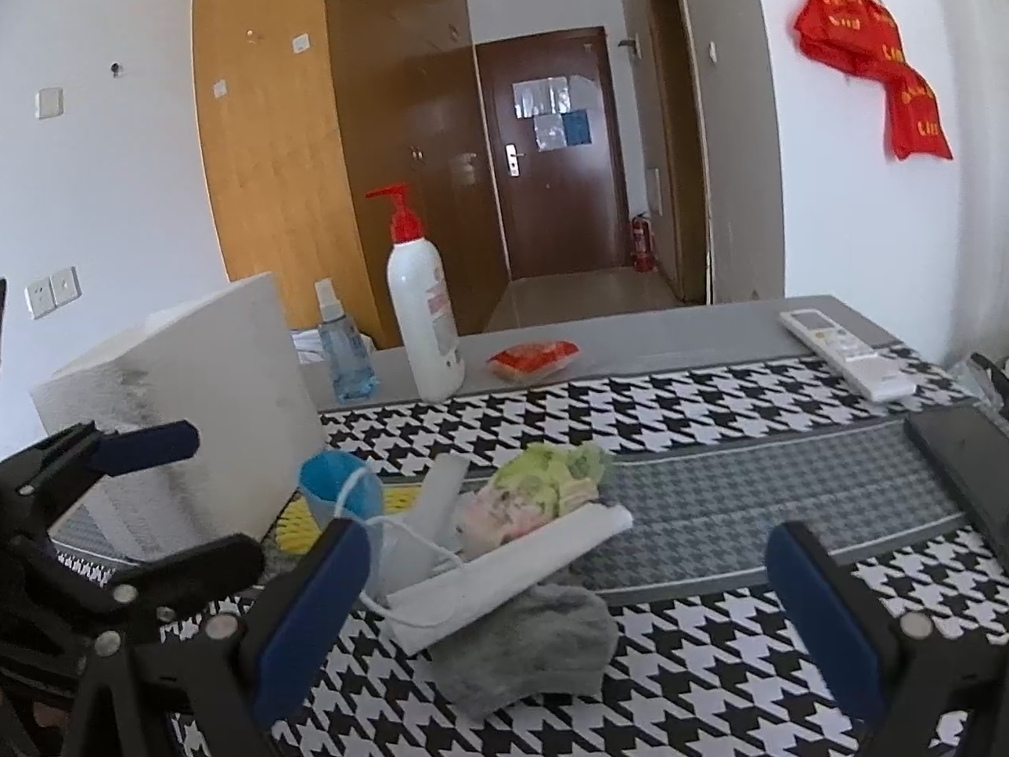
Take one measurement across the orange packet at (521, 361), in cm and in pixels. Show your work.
True size ≈ 8.5 cm
Opposite edges: (491, 369), (578, 347)
Apparent size = sqrt((578 - 491)^2 + (369 - 347)^2) = 90 px
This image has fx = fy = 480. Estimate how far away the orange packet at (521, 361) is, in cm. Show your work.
Depth = focal length * true size / apparent size = 480 * 8.5 / 90 = 45.3 cm
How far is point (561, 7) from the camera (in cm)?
291.3
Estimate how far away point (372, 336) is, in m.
1.503
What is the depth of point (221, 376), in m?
0.254
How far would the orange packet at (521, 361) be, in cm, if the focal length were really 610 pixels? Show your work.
Depth = focal length * true size / apparent size = 610 * 8.5 / 90 = 57.6 cm
